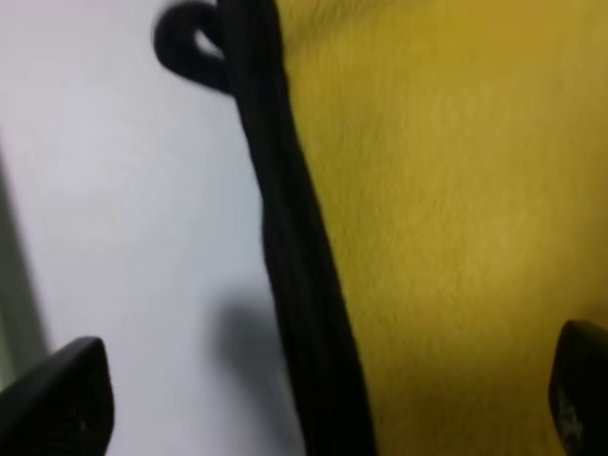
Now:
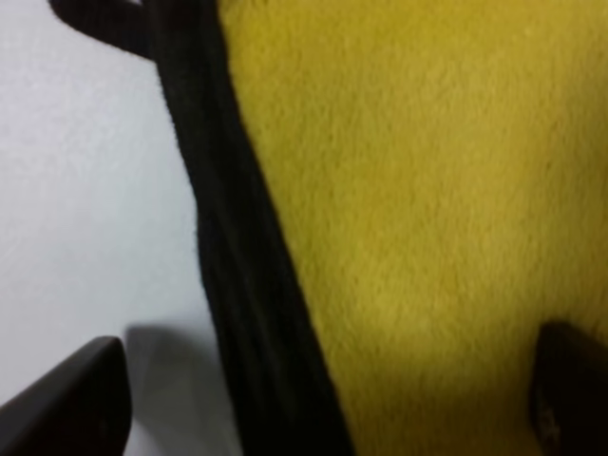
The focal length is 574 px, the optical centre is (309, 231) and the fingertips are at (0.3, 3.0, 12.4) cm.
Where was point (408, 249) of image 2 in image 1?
[419, 235]
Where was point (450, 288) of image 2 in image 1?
[451, 266]
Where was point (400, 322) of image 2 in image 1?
[413, 293]
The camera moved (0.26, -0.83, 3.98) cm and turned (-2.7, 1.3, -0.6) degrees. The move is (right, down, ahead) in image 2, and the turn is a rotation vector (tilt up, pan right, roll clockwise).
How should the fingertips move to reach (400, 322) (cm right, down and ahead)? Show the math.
In image 1: (413, 293)
Lens distortion: small
Corrected for the turn = (413, 293) rotated by (2.7, -1.3, 0.6) degrees = (399, 267)
Disparity in y = 267 - 322 = -55 px
Pixels from centre = 267 - 231 = 36 px
Depth = (focal length * move down - pixels from centre * move ahead) / disparity = (574 * (-0.83) - 36 * 3.98) / (-55) = (-476.42 - 143.28) / (-55) = -619.7 / (-55) = 11.3 cm
Right of the camera = (x - centre x) * depth / focal length = (400 - 309) * 11.3 / 574 = 1.8 cm
Down from the camera = (y - centre y) * depth / focal length = (322 - 231) * 11.3 / 574 = 1.8 cm
From the fingertips = (right, down, depth) - fingertips = (1.8, 1.8, 11.3) - (0.3, 3.0, 12.4) = (1.5, -1.2, -1.1) cm
Between the fingers? maybe
